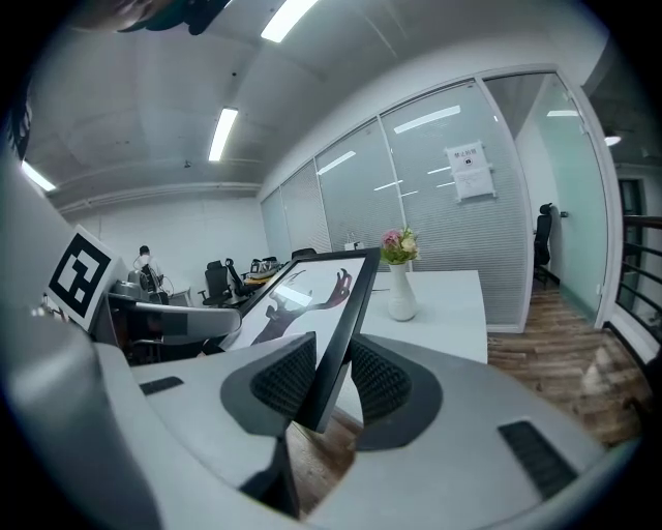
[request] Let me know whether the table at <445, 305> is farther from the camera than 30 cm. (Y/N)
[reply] Y
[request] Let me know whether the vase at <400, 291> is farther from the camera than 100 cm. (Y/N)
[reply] N
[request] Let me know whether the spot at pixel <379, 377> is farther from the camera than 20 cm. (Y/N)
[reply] N
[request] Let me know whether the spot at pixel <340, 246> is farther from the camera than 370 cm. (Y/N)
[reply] N
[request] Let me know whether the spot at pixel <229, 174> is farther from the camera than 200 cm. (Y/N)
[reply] Y
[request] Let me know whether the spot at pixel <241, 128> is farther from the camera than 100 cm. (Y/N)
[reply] Y
